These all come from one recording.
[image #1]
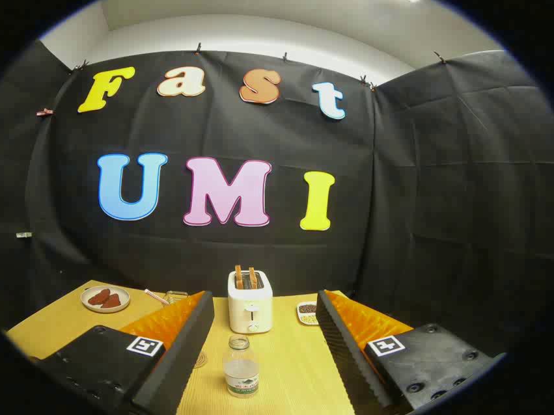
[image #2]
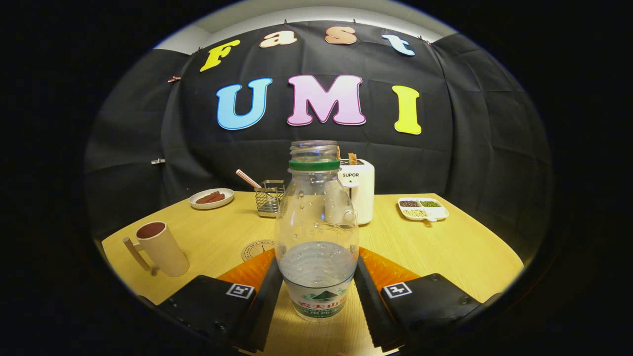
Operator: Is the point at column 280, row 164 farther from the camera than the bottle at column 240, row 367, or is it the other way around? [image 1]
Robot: The point at column 280, row 164.
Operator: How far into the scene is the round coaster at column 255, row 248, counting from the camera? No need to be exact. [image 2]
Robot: 294 millimetres.
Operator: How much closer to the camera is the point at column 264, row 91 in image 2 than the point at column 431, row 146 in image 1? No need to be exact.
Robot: 191 millimetres.
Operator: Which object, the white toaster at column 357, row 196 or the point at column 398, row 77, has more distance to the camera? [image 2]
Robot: The point at column 398, row 77.
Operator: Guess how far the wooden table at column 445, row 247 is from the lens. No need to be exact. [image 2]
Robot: 248 millimetres.
